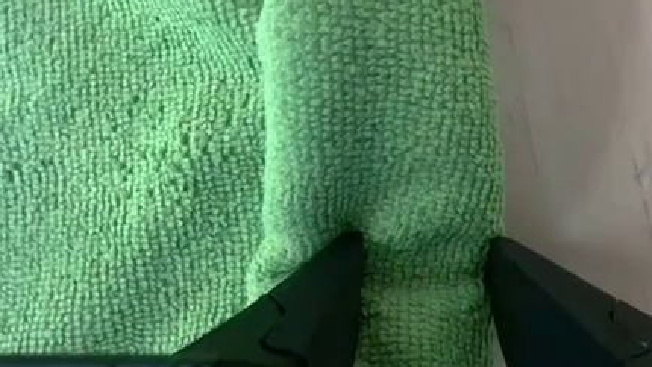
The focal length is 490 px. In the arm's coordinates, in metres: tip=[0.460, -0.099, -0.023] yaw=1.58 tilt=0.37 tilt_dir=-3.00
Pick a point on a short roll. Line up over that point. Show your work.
Short roll: at (378, 126)
Going straight down, the gripper lands at: (434, 261)
Offset right in the picture ≈ -0.012 m
Offset up in the picture ≈ 0.029 m
Picture right, in the arm's axes = (cos(yaw), sin(yaw)) = (cos(1.58), sin(1.58)) = (-0.009, 1.000)
Picture up, in the arm's axes = (-sin(yaw), cos(yaw)) = (-1.000, -0.009)
Move = offset right × picture right + offset up × picture up = -0.012 × (-0.009, 1.000) + 0.029 × (-1.000, -0.009) = (-0.029, -0.012) m
New position = tip + move = (0.460, -0.099) + (-0.029, -0.012) = (0.431, -0.111) m
Distance to move = √((-0.029)² + (-0.012)²) = 0.031 m
Lined up to begin with (within 0.02 m)? 0.031 ≥ 0.02, so no
